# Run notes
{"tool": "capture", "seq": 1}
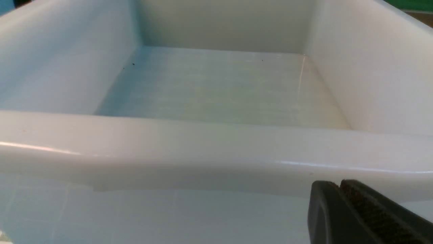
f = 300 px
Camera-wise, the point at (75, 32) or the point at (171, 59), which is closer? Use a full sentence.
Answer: Of the point at (75, 32) and the point at (171, 59), the shallower in depth is the point at (75, 32).
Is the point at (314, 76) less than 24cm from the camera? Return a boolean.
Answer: False
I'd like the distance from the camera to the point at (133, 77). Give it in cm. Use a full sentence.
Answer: As far as I can tell, the point at (133, 77) is 47.5cm from the camera.
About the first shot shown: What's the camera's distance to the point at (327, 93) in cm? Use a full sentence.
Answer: Measured from the camera, the point at (327, 93) is 47.8cm away.
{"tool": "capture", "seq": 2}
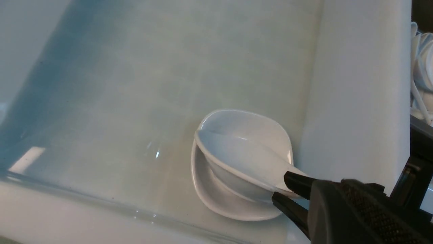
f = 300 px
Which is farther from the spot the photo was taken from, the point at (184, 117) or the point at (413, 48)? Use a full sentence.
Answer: Checking the point at (184, 117) against the point at (413, 48), the farther from the camera turns out to be the point at (413, 48).
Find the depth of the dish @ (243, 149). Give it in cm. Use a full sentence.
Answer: In camera coordinates, the dish @ (243, 149) has a depth of 36.1cm.
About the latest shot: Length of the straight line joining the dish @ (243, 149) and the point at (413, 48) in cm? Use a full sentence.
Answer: The segment joining the dish @ (243, 149) and the point at (413, 48) has a length of 31.5cm.
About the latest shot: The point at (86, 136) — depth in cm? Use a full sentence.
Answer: The point at (86, 136) sits 33.0cm from the camera.
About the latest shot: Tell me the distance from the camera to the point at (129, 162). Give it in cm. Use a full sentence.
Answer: The distance between the lens and the point at (129, 162) is 33.7cm.
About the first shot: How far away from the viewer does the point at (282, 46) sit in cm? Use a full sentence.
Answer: From where the picture was taken, the point at (282, 46) is about 59.2cm away.
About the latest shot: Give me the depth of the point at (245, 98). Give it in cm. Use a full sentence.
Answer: The picture puts the point at (245, 98) at a depth of 41.0cm.
